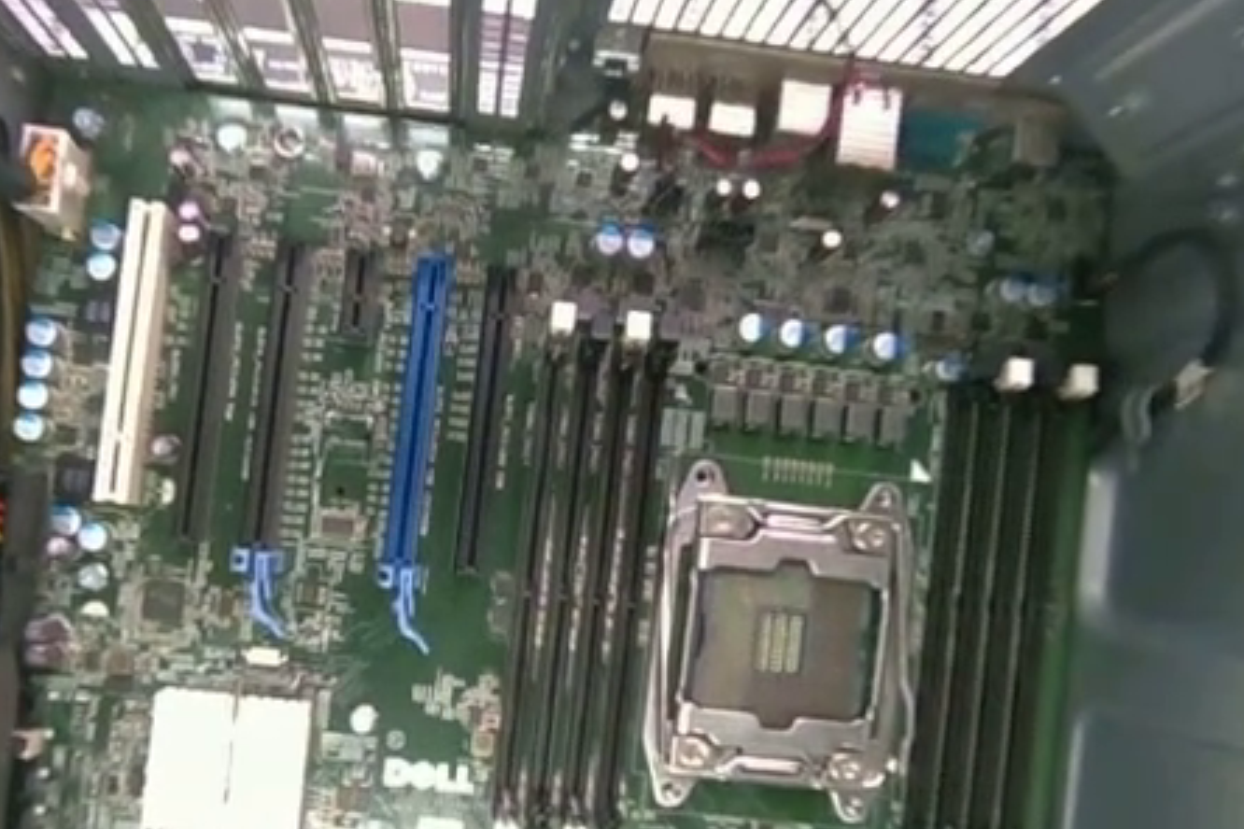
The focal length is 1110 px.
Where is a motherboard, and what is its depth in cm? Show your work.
Location: (575, 508)
Opposite edges: (46, 571), (1065, 611)
Apparent size = √((1065 - 46)² + (611 - 571)²) = 1020 px
Real size ≈ 30.5 cm
Depth = focal length × real size / apparent size = 1110 × 30.5 / 1020 = 33.2 cm
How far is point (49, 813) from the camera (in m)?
0.317
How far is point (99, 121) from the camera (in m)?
0.322
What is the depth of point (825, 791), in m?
0.333
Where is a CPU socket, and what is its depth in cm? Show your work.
Location: (783, 634)
Opposite edges: (771, 786), (796, 505)
Apparent size = √((796 - 771)² + (786 - 505)²) = 282 px
Real size ≈ 8.4 cm
Depth = focal length × real size / apparent size = 1110 × 8.4 / 282 = 33.1 cm
